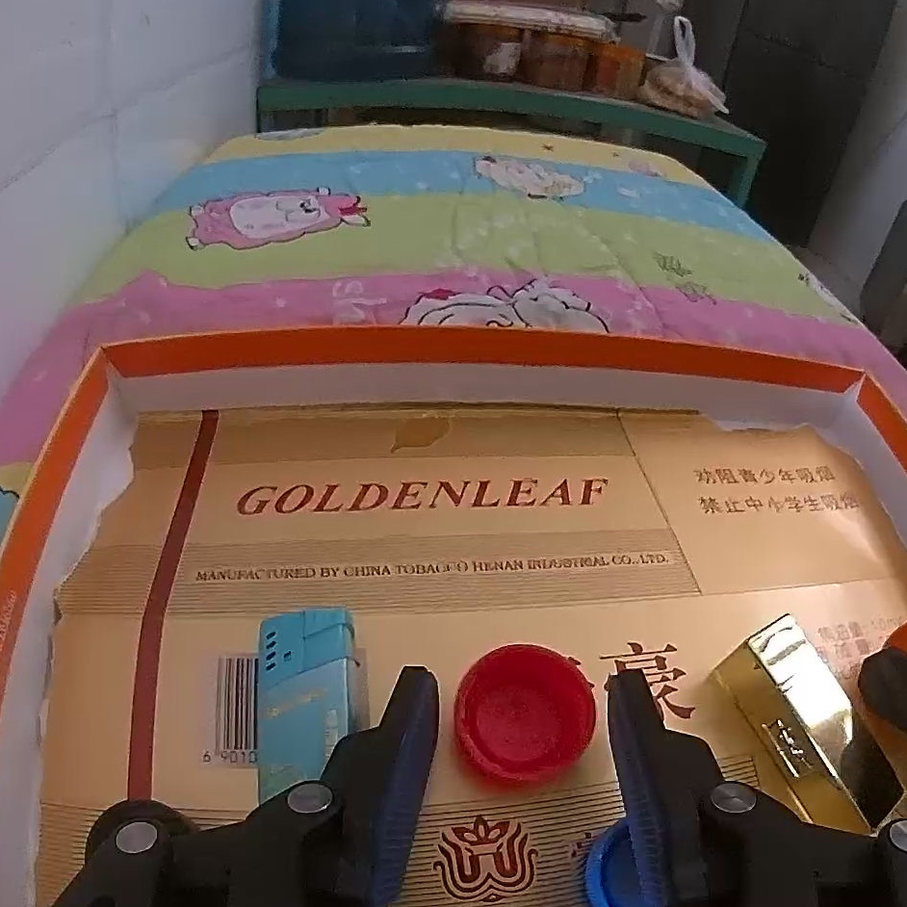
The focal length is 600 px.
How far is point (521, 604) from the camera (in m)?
0.15
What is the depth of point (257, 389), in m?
0.18
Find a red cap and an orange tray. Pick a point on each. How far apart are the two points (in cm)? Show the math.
Red cap: at (527, 726), depth ≈ 12.7 cm
Orange tray: at (481, 346), depth ≈ 18.9 cm
Difference across the image ≈ 10.5 cm
Depth difference = 18.9 − 12.7 = 6.2 cm
Straight-line distance = √(difference across the image² + depth difference²) = √(10.5² + 6.2²) = 12.2 cm
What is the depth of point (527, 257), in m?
0.30
